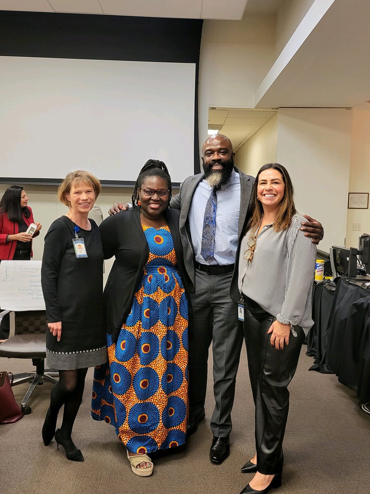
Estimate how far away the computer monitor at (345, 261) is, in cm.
369.1
